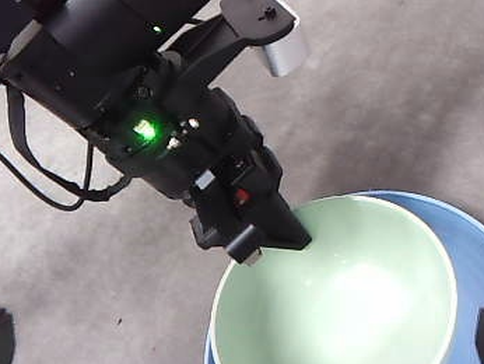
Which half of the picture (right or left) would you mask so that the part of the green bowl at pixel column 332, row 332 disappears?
Right
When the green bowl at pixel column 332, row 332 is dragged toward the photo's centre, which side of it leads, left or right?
Left
